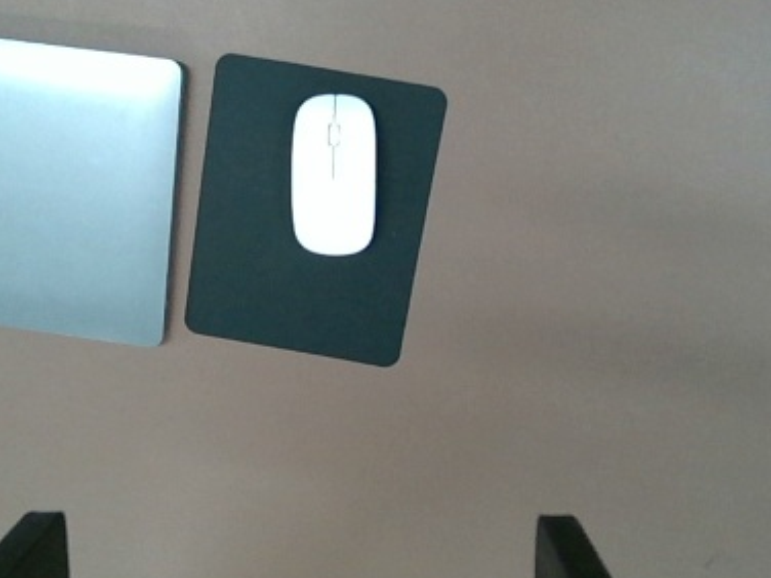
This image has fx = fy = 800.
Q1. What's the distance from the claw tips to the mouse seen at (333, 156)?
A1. approximately 402 mm

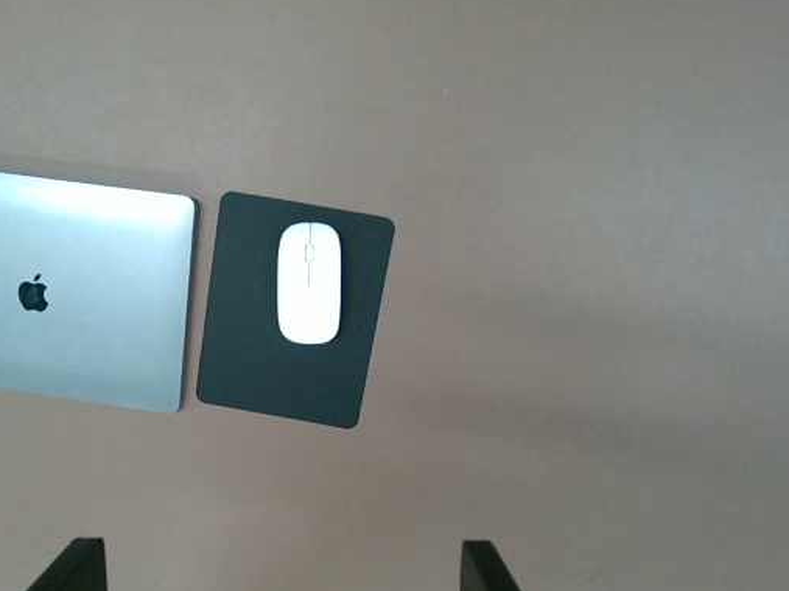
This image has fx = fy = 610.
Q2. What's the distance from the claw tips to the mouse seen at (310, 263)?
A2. approximately 406 mm

